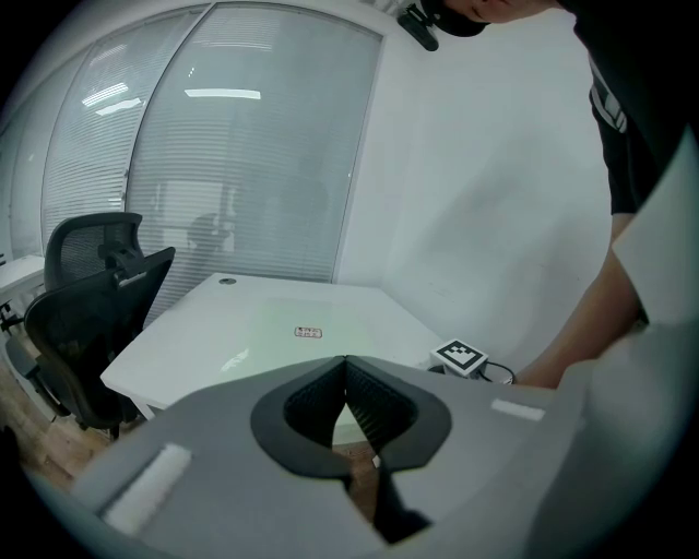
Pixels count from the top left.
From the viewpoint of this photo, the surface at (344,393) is 101 mm away.
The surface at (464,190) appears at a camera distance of 492 mm.
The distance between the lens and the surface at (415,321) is 575 mm.
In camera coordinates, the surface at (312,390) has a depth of 76 mm.
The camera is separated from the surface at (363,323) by 498 mm.
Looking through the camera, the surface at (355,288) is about 820 mm away.
